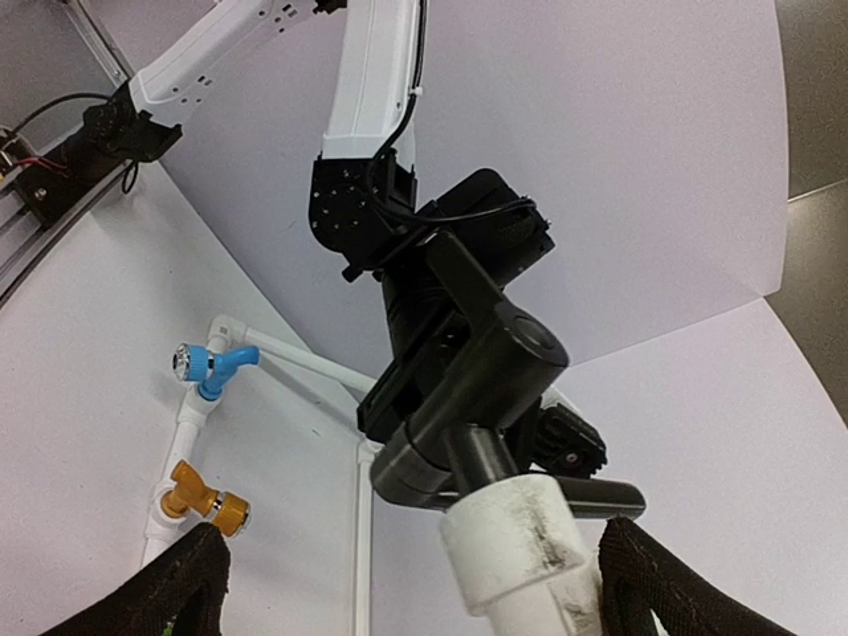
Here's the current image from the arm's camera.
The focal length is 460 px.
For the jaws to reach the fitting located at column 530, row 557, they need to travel 2.6 cm right, 0.8 cm down and 0.1 cm forward.
